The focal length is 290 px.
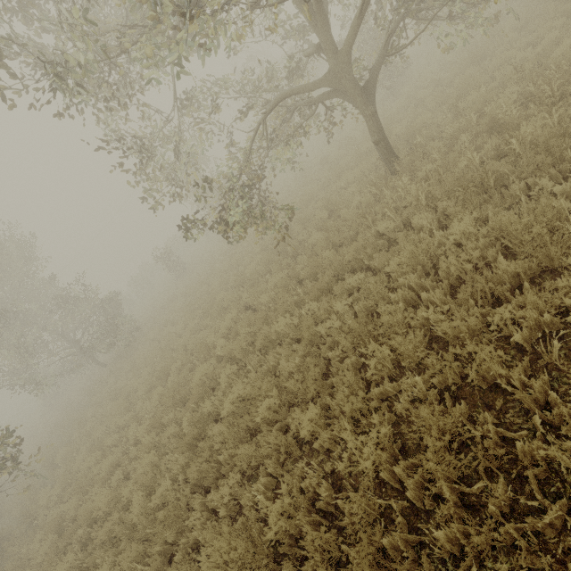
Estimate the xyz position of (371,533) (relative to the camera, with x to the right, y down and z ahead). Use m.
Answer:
(0.92, 2.65, 3.06)

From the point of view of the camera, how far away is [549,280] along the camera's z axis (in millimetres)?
3760

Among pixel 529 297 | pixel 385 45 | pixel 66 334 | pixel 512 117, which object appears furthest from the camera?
pixel 66 334

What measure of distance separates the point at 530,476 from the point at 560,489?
341 millimetres

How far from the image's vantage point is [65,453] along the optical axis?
1301 cm

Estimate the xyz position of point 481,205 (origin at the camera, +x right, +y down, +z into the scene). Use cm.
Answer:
(379, -154, 552)

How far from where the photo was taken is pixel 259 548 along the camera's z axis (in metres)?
3.75

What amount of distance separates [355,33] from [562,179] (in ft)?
16.9

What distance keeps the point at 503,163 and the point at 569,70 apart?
285cm

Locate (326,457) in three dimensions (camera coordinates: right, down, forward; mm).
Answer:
(623, 2637, 4383)

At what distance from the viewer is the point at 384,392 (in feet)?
14.1

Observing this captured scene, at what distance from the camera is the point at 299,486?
14.1 feet

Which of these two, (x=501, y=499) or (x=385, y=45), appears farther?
(x=385, y=45)

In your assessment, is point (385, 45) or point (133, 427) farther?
point (133, 427)

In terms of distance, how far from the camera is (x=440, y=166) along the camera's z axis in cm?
681

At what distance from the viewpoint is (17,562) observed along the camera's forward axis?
9164mm

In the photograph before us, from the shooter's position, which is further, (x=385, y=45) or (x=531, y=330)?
(x=385, y=45)

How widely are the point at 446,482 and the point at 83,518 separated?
8875 millimetres

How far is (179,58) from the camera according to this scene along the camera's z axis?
202 inches

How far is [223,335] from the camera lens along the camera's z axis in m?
9.54

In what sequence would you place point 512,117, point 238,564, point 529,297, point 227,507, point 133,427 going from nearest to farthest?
point 529,297 → point 238,564 → point 227,507 → point 512,117 → point 133,427

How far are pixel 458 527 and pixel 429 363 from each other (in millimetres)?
1851
